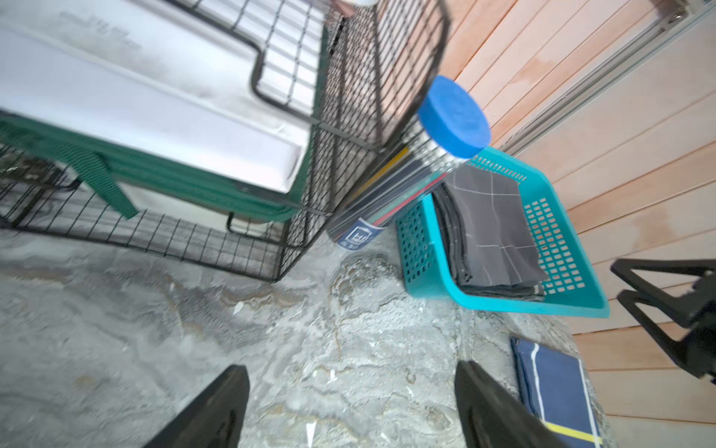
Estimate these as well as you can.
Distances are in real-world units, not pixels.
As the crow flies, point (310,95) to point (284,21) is 5.3 cm.
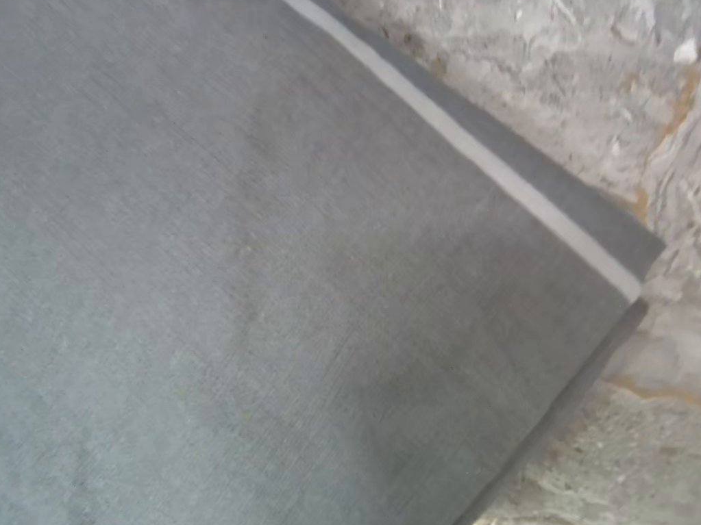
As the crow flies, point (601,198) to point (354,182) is 7.4 cm.
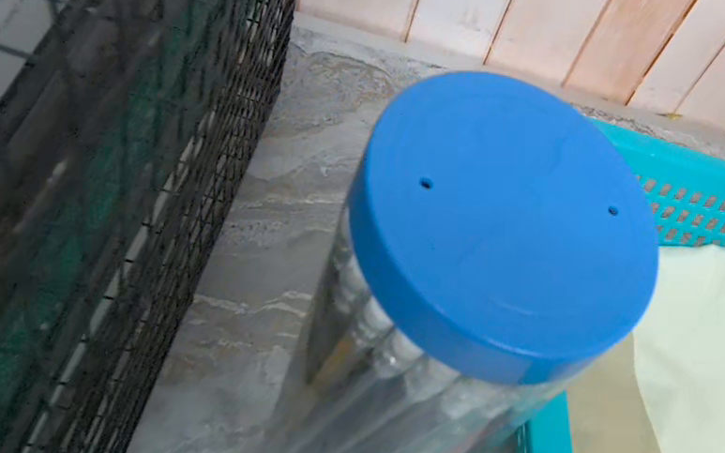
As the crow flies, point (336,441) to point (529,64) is 38.2 cm.
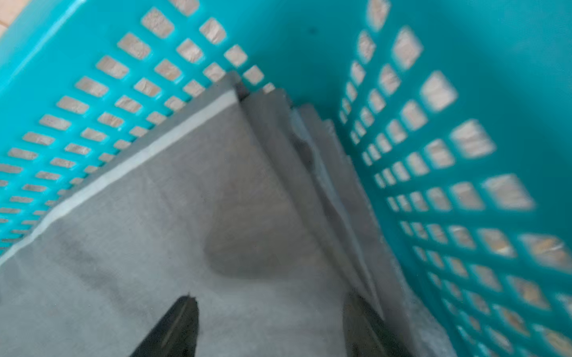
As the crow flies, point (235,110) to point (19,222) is 12.8 cm.
